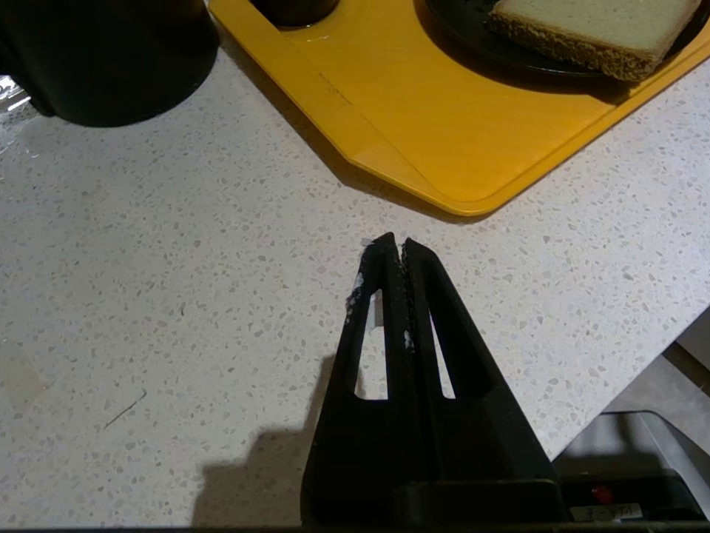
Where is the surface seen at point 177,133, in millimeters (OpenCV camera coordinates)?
(-121, -90, 327)

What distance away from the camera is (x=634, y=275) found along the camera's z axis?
0.273 m

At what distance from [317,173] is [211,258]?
85 millimetres

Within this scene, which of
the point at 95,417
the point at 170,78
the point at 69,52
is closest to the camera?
the point at 95,417

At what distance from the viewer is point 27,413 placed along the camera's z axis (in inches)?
9.86

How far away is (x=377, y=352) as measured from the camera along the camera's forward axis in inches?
10.00

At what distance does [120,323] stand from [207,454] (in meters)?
0.091

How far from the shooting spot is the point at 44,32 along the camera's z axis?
0.269 m

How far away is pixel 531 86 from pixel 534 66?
0.019m

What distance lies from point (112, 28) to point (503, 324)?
279mm

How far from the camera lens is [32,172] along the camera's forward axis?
1.046 ft

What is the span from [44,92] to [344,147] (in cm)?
20.5

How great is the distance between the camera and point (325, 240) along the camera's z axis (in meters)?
0.288

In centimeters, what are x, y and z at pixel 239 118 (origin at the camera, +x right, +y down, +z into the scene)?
(-8.0, -10.1, 33.0)

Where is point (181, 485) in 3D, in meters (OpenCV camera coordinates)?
(-0.085, 0.107, 0.232)

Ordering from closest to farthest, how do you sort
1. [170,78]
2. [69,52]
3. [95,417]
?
1. [95,417]
2. [69,52]
3. [170,78]

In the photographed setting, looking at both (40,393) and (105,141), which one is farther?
(105,141)

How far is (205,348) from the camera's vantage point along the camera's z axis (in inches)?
10.32

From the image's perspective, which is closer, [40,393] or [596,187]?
[40,393]

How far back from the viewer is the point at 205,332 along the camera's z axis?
266mm

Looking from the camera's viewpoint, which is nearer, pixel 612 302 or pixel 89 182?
pixel 612 302

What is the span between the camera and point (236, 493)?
9.03 inches

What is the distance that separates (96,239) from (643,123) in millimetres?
360
